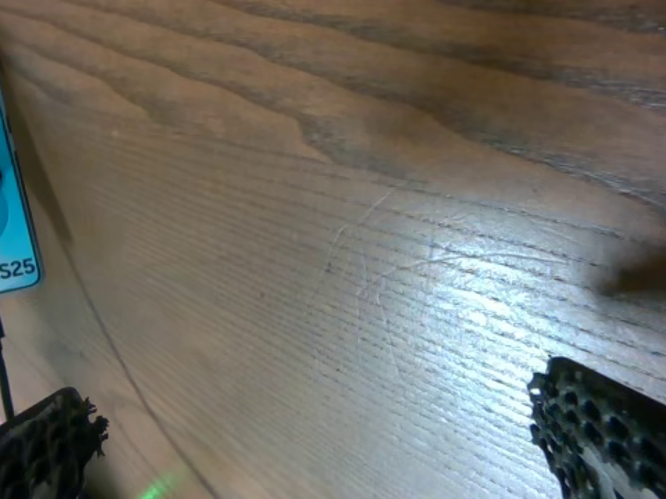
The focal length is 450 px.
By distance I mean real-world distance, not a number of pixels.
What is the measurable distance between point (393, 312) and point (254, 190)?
0.065 m

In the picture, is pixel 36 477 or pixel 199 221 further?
pixel 199 221

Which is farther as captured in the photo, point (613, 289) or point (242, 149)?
point (242, 149)

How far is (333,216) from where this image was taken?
14.5cm

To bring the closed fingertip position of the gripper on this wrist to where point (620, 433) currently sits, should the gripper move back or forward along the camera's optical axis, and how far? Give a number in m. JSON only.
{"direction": "back", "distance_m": 0.021}

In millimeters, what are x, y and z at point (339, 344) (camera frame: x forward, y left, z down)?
(162, -2, 34)

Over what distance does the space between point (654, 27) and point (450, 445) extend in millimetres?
124

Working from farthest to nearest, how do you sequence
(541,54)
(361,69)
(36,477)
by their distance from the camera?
(361,69)
(541,54)
(36,477)

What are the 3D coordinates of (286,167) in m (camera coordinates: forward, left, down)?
(0.149, 0.016, -0.027)

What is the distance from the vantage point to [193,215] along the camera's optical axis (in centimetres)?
18.5

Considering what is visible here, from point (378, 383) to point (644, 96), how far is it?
0.110m

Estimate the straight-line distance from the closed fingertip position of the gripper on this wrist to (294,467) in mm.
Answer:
127

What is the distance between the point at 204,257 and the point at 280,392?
6.7 cm

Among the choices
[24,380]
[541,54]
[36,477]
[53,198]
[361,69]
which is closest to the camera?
[36,477]

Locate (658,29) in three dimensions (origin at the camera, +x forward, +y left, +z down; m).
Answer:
(0.088, -0.061, -0.041)

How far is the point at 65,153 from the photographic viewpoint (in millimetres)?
231

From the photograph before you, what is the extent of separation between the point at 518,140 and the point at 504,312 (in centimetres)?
4.5

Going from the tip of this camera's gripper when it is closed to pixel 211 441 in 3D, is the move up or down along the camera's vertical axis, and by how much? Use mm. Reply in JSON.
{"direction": "down", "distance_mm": 71}

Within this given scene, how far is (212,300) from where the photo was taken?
0.197 meters

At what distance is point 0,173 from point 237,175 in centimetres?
17.2

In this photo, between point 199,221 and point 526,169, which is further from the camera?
point 199,221

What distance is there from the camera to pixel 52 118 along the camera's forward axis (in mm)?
227

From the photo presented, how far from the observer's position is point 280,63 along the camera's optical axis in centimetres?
13.6

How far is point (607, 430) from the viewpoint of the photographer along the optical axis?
7.5 cm

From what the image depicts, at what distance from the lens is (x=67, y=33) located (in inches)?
7.66

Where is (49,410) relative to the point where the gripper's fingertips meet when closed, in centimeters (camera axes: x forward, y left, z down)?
(-1.4, 4.6, -0.4)

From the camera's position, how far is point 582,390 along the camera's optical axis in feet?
0.271
